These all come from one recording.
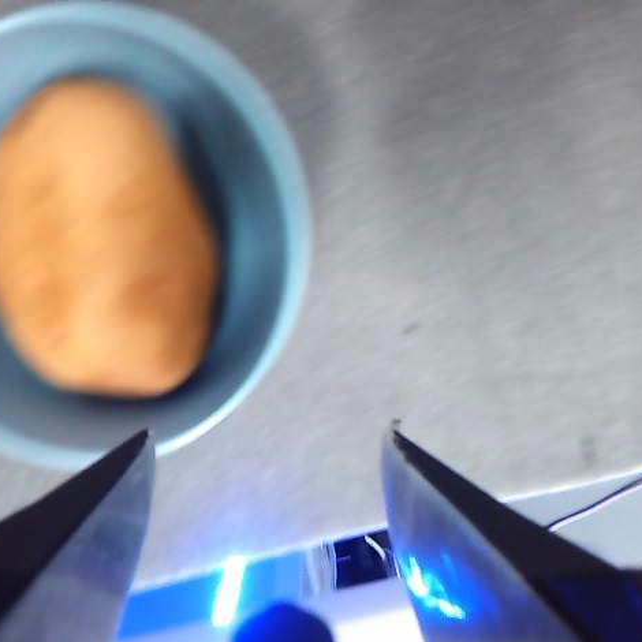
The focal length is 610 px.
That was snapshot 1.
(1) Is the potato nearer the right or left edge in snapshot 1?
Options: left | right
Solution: left
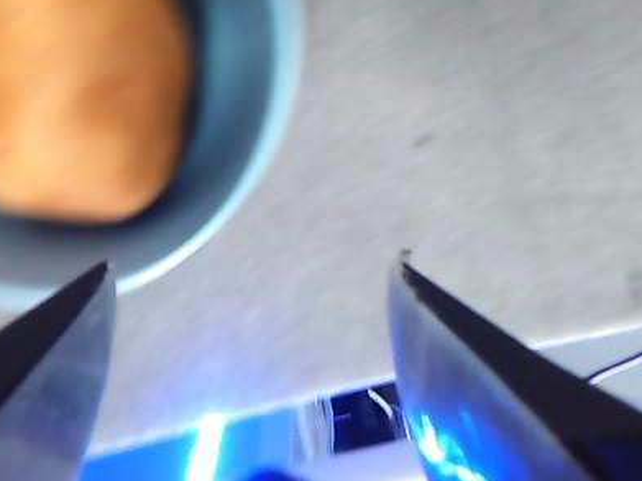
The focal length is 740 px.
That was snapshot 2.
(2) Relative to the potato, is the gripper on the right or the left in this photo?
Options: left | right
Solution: right
